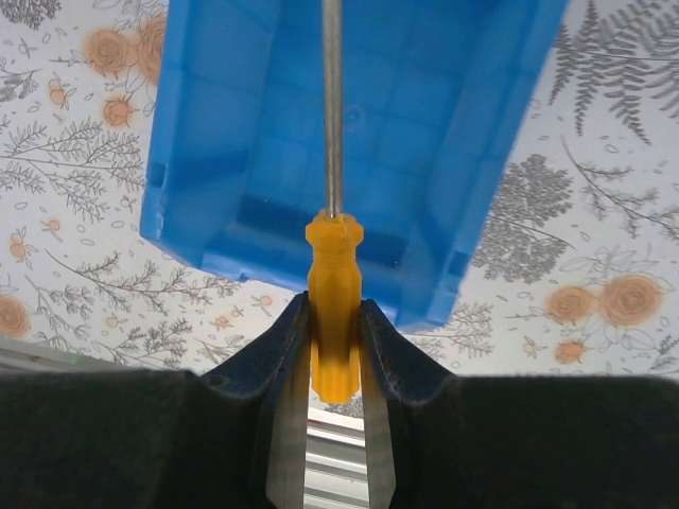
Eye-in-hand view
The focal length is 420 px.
How far does the screwdriver seen at x=334, y=255 lie from the point of view of this shot (centimeters)? Digits only. Answer: 12.7
Let me know the depth of the open blue bin seen at x=446, y=118. Give it in centimeters. Digits only. Answer: 27.1
Let me know whether the point at x=56, y=477 is farther from the camera than 1.4cm. (Y/N) Answer: Y
For this image, determine the depth of the point at x=626, y=368. Give it in centimeters. Digits only. Answer: 31.0
